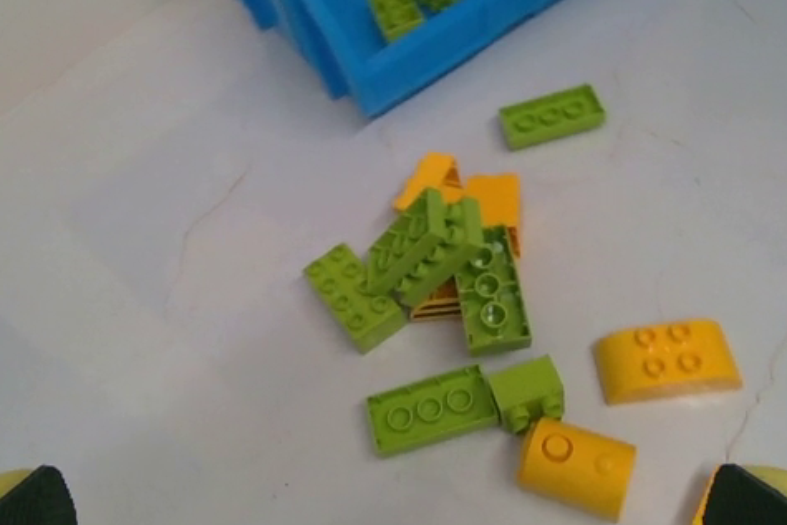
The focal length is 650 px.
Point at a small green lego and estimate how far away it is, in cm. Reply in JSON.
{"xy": [486, 282], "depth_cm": 34.2}
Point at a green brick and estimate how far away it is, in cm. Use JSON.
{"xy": [368, 317], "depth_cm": 36.4}
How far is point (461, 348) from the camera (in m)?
0.361
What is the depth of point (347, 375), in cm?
36.9
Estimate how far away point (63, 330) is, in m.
0.441
